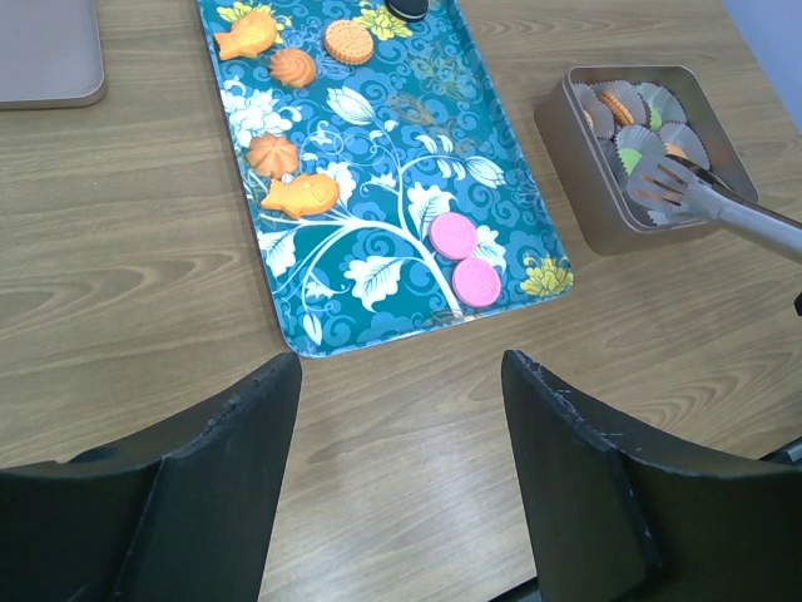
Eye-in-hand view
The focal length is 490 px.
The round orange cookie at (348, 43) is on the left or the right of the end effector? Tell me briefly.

It's left for the round orange cookie at (348, 43).

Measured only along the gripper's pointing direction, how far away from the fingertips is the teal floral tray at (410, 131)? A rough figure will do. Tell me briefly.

Approx. 13 inches.

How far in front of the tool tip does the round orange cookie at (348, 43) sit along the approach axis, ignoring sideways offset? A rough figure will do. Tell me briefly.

Roughly 16 inches ahead of the tips.

